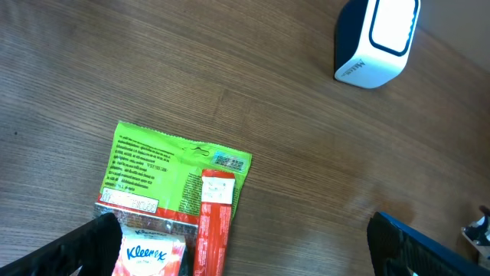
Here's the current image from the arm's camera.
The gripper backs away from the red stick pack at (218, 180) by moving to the right.
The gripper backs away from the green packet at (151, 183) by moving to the right.
